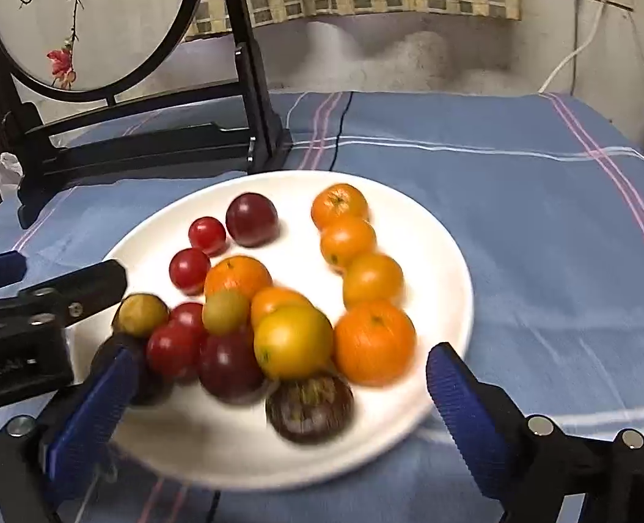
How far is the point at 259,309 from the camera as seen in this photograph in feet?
0.68

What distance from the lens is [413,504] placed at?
5.86 inches

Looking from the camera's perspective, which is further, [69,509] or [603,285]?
[603,285]

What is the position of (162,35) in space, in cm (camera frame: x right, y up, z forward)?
(-15.1, 22.1, 29.4)

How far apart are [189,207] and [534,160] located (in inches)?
13.94

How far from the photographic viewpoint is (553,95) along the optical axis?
47.0cm

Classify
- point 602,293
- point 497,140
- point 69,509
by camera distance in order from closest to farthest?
point 69,509
point 602,293
point 497,140

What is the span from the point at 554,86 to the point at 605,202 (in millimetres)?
735

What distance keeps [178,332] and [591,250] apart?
0.30 metres

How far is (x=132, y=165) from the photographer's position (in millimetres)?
393

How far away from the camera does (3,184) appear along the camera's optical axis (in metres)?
0.89

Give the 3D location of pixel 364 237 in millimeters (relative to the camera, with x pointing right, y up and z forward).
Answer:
(28, 15, 243)

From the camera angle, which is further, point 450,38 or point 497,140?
point 450,38

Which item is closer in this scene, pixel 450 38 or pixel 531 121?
pixel 531 121

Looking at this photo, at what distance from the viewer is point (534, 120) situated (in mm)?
417

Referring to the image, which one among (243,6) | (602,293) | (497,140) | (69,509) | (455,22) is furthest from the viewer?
(455,22)

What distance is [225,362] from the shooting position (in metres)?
0.18

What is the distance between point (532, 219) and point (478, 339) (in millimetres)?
139

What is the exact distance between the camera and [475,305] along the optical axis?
23.3cm

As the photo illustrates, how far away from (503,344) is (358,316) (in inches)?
3.89

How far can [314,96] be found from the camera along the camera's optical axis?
0.53 m

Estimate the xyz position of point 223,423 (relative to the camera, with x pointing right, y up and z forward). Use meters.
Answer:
(-0.051, -0.088, 0.186)

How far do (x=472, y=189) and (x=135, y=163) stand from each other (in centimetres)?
36.6
